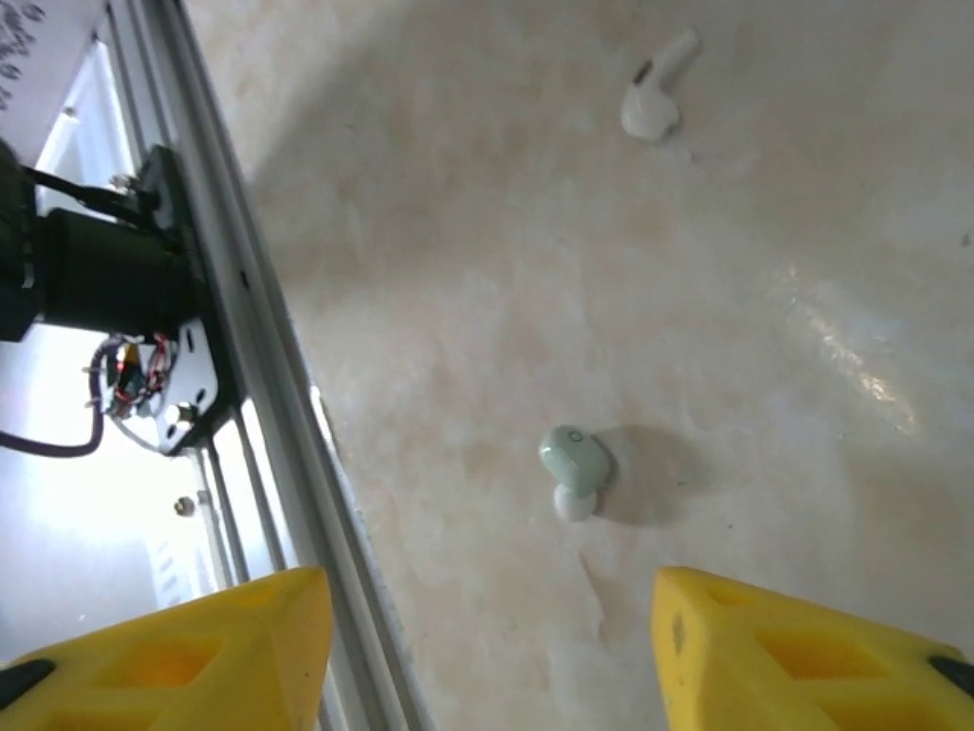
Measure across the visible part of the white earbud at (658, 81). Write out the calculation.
Actual span ~ 3.1 cm
Opposite edges: (643, 141), (669, 41)
Span in the image = sqrt((669 - 643)**2 + (141 - 41)**2) = 103 px
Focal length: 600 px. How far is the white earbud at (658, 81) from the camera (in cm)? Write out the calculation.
Distance = focal length * actual span / span in the image = 600 * 3.1 / 103 = 18.1 cm
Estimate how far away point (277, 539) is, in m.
0.28
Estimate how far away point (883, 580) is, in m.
0.13
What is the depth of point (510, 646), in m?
0.19
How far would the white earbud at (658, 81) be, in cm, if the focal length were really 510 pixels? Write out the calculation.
Distance = focal length * actual span / span in the image = 510 * 3.1 / 103 = 15.3 cm
